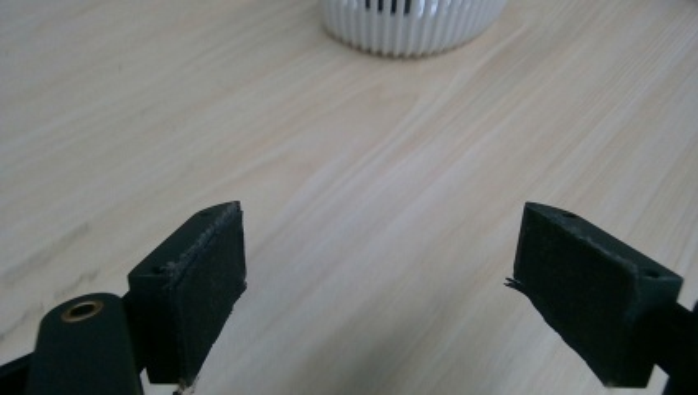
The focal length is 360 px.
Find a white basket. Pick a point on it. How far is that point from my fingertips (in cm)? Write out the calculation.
Where the fingertips would meet: pixel (379, 221), depth ≈ 11.4 cm
White basket: pixel (394, 28), depth ≈ 21.4 cm
Ahead = object depth - fingertip depth = 21.4 - 11.4 = 10.0 cm
Right of the fingertips ≈ 1.8 cm
Down from the fingertips ≈ -10.9 cm
Distance = √(ahead² + right² + down²) = √(10.0² + 1.8² + (-10.9)²) = 14.9 cm
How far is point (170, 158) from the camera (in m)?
0.194
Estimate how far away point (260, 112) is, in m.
0.212
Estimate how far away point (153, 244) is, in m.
0.165
